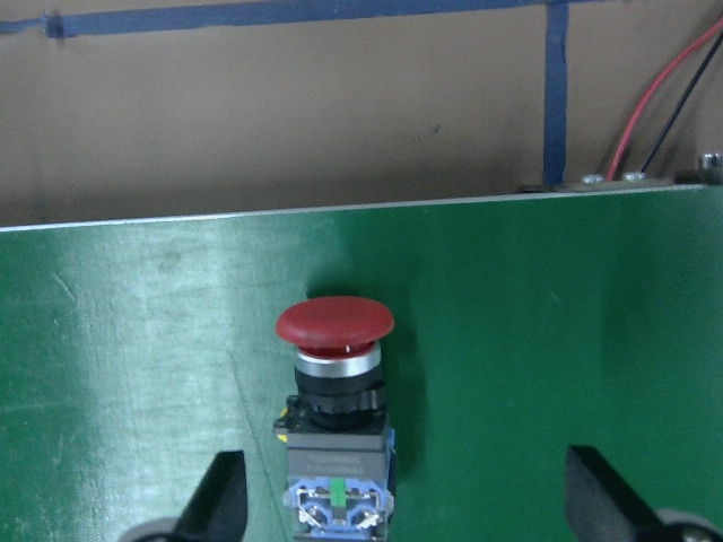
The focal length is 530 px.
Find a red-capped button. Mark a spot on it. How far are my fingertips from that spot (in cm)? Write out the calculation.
Where the fingertips would meet: at (402, 460), depth ≈ 16.0 cm
Red-capped button: at (332, 326), depth ≈ 17.4 cm
Ahead = object depth − fingertip depth = 17.4 − 16.0 = 1.4 cm
Right of the fingertips ≈ -2.2 cm
Down from the fingertips ≈ -3.9 cm
Total distance = √(ahead² + right² + down²) = √(1.4² + (-2.2)² + (-3.9)²) = 4.7 cm
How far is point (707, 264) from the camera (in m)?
0.184
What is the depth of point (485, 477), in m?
0.201
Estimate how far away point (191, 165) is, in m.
0.259
